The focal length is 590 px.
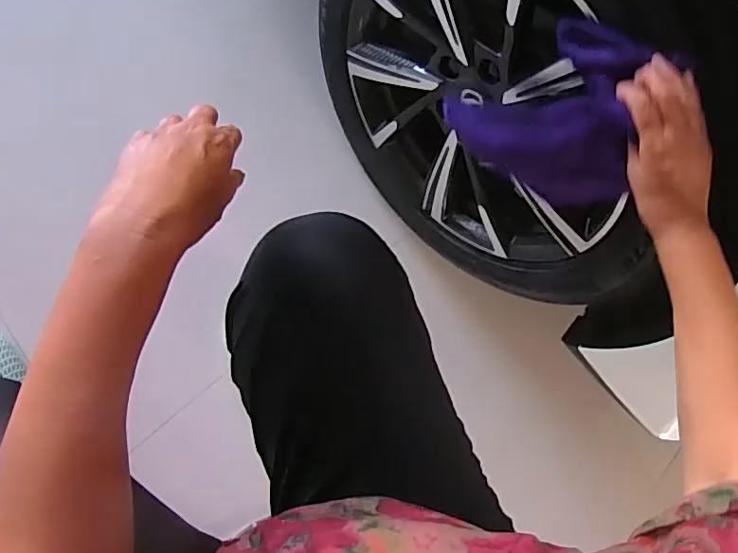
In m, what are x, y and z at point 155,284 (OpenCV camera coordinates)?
(-0.112, 0.003, 0.289)

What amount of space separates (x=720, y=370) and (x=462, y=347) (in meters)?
0.698

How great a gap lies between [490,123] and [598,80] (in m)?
0.138

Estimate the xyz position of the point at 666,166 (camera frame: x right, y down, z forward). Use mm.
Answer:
(248, -97, 444)

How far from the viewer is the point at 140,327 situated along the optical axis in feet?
0.936

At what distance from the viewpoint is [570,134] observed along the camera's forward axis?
1.779ft

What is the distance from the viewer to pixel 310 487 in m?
0.463

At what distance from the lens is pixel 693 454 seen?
15.46 inches

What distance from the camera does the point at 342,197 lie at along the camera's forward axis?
1.090m

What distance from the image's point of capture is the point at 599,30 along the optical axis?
483 millimetres

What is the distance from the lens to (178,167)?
317 mm

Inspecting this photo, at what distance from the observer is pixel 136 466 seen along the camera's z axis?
73.6 cm

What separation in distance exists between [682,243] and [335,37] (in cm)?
58.7

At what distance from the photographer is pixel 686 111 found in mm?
437

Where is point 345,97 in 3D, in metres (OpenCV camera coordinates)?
(-0.043, -0.278, 0.886)
